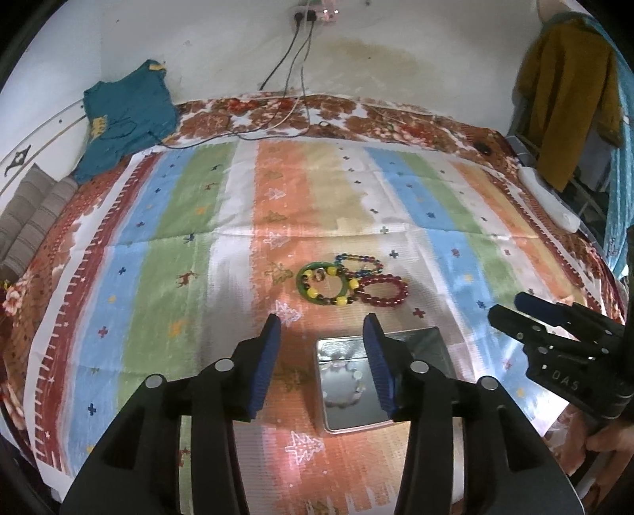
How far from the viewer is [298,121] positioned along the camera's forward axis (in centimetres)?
74.2

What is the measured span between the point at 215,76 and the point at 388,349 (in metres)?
1.123

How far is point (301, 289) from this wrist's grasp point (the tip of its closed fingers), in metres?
0.205

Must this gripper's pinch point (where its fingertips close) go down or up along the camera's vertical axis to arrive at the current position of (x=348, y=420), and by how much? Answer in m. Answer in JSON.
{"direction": "down", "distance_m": 0.097}

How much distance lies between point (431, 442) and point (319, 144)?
0.722 m

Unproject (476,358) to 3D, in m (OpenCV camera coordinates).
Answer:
(0.222, 0.139, 0.277)

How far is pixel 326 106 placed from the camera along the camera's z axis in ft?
2.683

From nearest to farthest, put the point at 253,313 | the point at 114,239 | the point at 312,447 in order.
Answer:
the point at 312,447 < the point at 253,313 < the point at 114,239

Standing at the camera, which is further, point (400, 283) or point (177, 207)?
point (177, 207)

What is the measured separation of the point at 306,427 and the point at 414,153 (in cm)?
82.5

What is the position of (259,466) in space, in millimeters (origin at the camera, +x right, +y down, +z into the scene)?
(-61, 202, 170)

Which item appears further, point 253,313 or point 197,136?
point 197,136

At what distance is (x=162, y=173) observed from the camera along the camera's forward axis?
1.604 ft

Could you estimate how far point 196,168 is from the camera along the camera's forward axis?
50.9 centimetres

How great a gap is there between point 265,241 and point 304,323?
15.3 centimetres

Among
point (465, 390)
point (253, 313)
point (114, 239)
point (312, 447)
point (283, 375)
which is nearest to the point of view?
point (465, 390)

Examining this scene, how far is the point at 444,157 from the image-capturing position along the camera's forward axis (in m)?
0.768

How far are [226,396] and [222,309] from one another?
0.804 feet

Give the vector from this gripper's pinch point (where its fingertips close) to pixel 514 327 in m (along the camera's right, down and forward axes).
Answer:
(0.141, 0.013, 0.002)

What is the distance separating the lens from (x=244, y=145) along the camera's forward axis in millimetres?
600

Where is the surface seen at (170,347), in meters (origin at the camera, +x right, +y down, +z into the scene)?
(-0.185, 0.106, 0.243)

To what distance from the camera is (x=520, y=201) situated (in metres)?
0.695

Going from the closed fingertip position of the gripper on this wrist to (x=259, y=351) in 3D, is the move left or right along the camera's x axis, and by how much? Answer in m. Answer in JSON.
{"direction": "left", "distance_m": 0.025}

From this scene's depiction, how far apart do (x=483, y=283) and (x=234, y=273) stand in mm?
434

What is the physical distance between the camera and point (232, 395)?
68 mm

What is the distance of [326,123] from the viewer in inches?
30.00

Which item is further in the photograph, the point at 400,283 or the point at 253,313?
the point at 400,283
